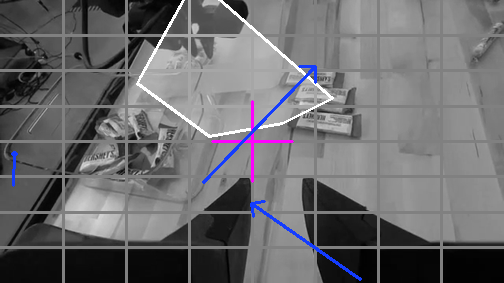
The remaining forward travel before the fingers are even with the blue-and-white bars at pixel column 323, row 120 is 237 millimeters.
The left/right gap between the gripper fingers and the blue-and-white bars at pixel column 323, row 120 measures 83 millimeters right.
